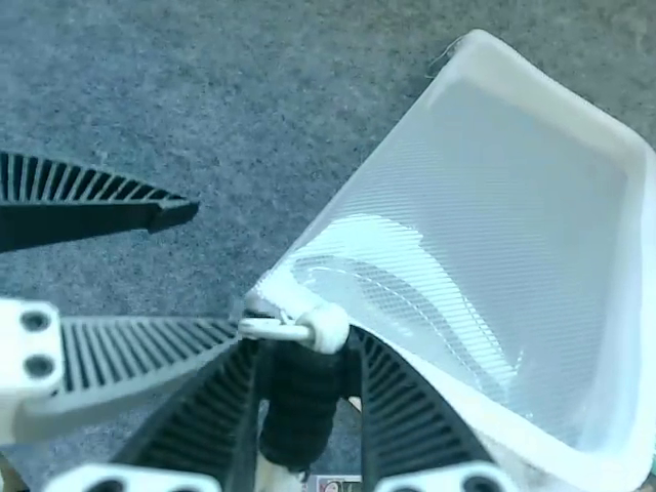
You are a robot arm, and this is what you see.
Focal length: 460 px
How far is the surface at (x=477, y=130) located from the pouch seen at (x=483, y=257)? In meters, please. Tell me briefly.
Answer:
The straight-line distance between the surface at (x=477, y=130) and the pouch seen at (x=483, y=257) is 0.078 meters.
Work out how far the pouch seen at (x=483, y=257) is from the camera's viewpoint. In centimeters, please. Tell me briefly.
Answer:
The pouch seen at (x=483, y=257) sits 23.8 centimeters from the camera.
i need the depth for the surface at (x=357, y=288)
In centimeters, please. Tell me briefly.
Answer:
The distance between the lens and the surface at (x=357, y=288) is 23.1 centimeters.
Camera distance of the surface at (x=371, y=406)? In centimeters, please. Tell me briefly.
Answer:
The surface at (x=371, y=406) lies at roughly 9.4 centimeters from the camera.
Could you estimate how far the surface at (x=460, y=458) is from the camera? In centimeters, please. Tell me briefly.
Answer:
In camera coordinates, the surface at (x=460, y=458) has a depth of 8.0 centimeters.
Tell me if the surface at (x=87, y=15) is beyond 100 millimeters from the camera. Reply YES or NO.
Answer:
YES.
